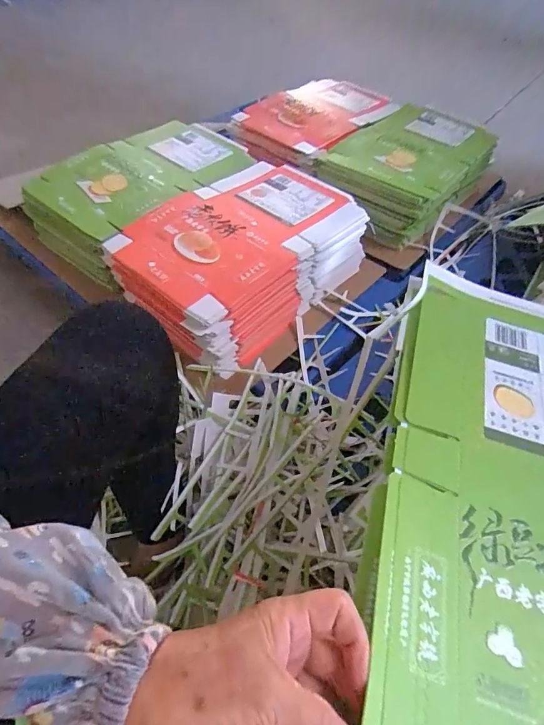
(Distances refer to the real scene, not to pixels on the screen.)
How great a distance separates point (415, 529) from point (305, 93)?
53.08 inches

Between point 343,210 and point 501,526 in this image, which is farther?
point 343,210

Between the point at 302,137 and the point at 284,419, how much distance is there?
85.0 centimetres

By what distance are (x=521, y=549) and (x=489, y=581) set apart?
3.9 centimetres

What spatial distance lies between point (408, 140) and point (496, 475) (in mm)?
1024

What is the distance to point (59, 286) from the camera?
4.149ft

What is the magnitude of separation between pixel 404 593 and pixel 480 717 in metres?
0.07

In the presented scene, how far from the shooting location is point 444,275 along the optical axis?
44.7 centimetres

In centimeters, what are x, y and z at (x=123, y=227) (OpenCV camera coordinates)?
(-29.2, -26.5, 81.0)

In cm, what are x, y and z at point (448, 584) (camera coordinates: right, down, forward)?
(11.8, 14.8, 27.5)

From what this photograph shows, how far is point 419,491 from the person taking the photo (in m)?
0.31

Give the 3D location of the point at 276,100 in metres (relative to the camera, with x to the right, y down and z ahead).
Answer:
(0.014, -0.759, 1.192)

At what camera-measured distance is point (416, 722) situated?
8.78 inches

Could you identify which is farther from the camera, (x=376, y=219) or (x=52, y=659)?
(x=376, y=219)

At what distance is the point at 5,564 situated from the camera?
232 mm

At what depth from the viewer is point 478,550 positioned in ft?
0.96

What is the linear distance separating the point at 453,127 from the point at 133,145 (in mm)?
873

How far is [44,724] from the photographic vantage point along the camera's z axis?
20.6 centimetres

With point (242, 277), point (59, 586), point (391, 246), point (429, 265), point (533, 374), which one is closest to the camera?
point (59, 586)

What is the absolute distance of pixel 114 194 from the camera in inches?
34.17

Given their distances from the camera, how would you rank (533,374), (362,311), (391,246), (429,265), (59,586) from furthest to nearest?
(391,246), (362,311), (429,265), (533,374), (59,586)

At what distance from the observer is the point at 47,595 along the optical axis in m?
0.23

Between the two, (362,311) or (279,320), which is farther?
(362,311)
